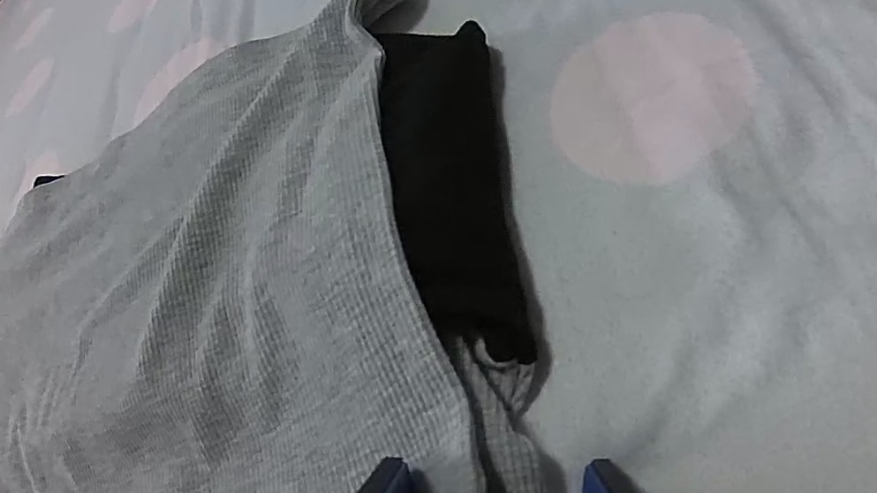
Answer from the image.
Input: 60 mm of clearance, enough for the black garment seen at (x=461, y=166)? True or false?
Output: true
Input: Say the depth of the black garment seen at (x=461, y=166). In millimetres, please. Leave out the unit.
Output: 191
Input: What's the z-distance of the grey garment seen at (x=191, y=291) from the camera? In millimetres, please. Leave out the unit.
Output: 210
